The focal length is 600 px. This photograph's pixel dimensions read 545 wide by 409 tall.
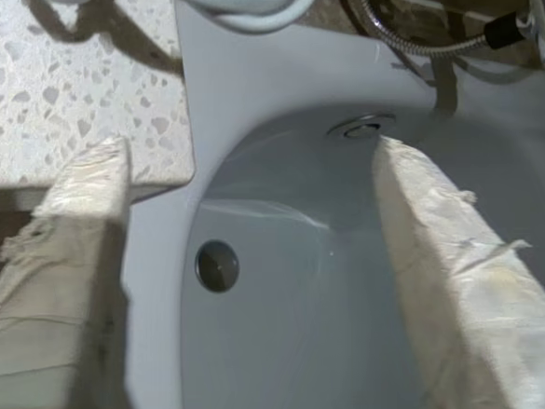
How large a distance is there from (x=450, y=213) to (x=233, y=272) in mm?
772

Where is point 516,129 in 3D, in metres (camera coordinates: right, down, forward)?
(0.289, -0.091, 0.750)

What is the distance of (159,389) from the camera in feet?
1.297

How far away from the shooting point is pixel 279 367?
2.928 ft

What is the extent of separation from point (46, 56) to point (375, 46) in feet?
1.658

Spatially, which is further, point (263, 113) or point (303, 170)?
point (303, 170)

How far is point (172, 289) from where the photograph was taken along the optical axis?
1.356 feet

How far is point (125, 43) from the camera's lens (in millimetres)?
164

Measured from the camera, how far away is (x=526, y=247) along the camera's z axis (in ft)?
2.433

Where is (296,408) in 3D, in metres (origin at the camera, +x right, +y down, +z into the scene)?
(0.033, 0.300, 0.900)

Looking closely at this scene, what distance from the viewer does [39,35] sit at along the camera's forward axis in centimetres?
14.8

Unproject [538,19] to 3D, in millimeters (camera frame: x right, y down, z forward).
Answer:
(218, -154, 518)

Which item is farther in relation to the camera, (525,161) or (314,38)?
(525,161)

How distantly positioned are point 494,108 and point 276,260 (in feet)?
1.219

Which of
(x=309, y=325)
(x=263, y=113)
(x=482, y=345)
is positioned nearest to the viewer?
(x=482, y=345)

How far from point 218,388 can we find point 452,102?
0.476m

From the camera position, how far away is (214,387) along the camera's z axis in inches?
32.44

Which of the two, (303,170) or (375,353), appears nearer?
(303,170)

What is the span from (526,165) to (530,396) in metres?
0.734

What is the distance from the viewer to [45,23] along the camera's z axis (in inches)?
5.89

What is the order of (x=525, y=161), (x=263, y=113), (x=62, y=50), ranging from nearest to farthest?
(x=62, y=50) < (x=263, y=113) < (x=525, y=161)

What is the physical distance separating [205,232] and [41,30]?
0.699 metres

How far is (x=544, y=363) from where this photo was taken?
0.084 meters
